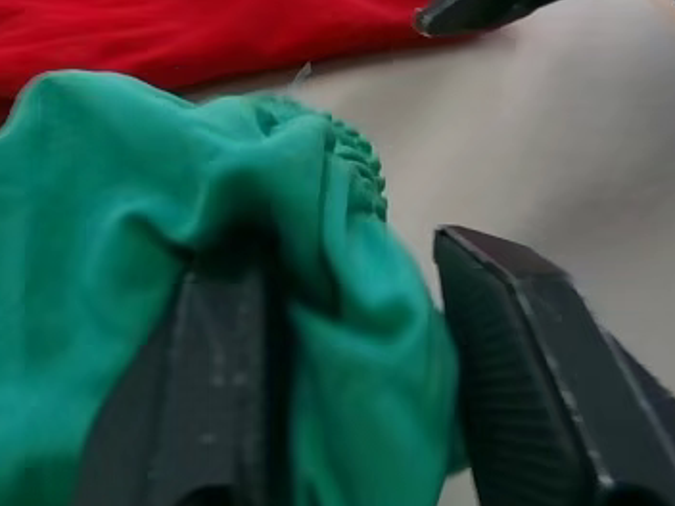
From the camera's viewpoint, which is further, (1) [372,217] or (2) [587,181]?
(2) [587,181]

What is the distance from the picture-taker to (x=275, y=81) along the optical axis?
10.83 inches

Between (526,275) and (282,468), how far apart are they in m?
0.031

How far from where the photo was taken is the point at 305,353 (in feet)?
0.251

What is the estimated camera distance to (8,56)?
10.09 inches

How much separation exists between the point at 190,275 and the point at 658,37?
0.278m

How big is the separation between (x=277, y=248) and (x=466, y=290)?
0.071ft

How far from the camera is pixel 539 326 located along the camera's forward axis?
7.1cm

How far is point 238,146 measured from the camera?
0.083 metres

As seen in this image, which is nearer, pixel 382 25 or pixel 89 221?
pixel 89 221

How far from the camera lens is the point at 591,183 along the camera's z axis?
235 mm

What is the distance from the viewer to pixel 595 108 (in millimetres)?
263

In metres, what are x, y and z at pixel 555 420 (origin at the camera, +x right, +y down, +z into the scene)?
(0.018, 0.014, 0.065)

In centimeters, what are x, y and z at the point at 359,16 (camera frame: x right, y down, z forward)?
(0.8, -8.9, 28.1)

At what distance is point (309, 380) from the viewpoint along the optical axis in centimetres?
7.6

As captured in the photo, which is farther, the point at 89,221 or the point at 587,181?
the point at 587,181

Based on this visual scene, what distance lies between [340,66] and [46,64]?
107 mm

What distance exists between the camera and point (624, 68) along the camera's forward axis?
0.928ft

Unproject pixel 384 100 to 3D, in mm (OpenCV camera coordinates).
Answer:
(16, -54, 266)

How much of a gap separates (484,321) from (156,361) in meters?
0.033

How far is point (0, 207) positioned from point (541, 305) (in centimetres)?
6.0
